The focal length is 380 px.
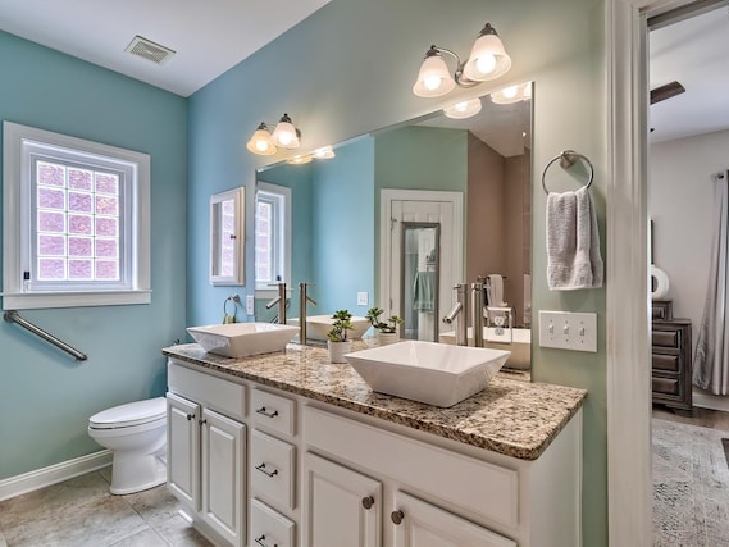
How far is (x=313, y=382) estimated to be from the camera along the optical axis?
1.34 meters

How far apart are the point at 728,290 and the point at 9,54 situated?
566cm

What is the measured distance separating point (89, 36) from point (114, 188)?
0.93 m

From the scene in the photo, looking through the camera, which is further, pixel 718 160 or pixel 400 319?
pixel 718 160

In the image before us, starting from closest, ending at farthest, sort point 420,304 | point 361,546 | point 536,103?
point 361,546 < point 536,103 < point 420,304

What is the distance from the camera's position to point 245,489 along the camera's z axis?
154 centimetres

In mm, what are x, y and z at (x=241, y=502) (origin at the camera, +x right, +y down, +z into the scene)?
(-497, 925, 1544)

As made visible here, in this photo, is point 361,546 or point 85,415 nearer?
point 361,546

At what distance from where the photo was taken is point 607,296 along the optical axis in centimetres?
120

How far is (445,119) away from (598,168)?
24.3 inches

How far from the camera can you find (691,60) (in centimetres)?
239

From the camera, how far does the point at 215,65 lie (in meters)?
2.57

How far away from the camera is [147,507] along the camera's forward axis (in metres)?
2.11

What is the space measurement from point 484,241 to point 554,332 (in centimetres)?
43

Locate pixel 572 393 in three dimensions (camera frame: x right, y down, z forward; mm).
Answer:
(642, 373, 1205)

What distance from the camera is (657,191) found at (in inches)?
155

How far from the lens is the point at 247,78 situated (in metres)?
2.49

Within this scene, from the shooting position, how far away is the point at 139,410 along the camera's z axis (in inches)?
92.0

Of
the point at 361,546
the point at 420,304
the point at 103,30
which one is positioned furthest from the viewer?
the point at 103,30

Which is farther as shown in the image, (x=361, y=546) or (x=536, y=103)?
(x=536, y=103)

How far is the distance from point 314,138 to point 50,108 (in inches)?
67.4

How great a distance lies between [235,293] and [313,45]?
1568 mm

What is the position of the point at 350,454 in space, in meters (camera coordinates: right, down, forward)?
(-0.04, 0.54, 1.15)
